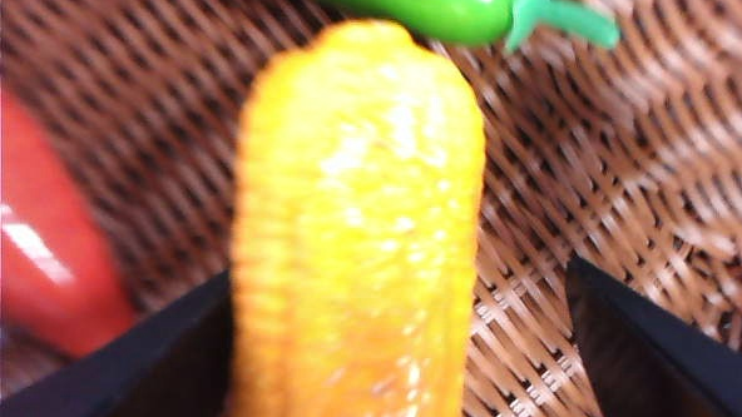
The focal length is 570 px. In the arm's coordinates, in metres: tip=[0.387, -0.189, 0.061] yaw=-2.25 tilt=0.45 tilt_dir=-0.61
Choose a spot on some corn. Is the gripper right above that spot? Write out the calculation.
Corn: pixel (357, 238)
Going straight down, the gripper lands at: (415, 275)
Offset right in the image ≈ -0.008 m
Offset up in the image ≈ 0.010 m
Image right, in the arm's axes = (cos(yaw), sin(yaw)) = (cos(-2.25), sin(-2.25)) = (-0.628, -0.778)
Image up, in the arm's axes = (-sin(yaw), cos(yaw)) = (0.778, -0.628)
Move = offset right × image right + offset up × image up = -0.008 × (-0.628, -0.778) + 0.010 × (0.778, -0.628) = (0.013, 0.000) m
New position = tip + move = (0.387, -0.189) + (0.013, 0.000) = (0.400, -0.189) m
Length of the move = √(0.013² + 0.000²) = 0.013 m
Lined up (within 0.02 m)? 0.013 < 0.02, so yes
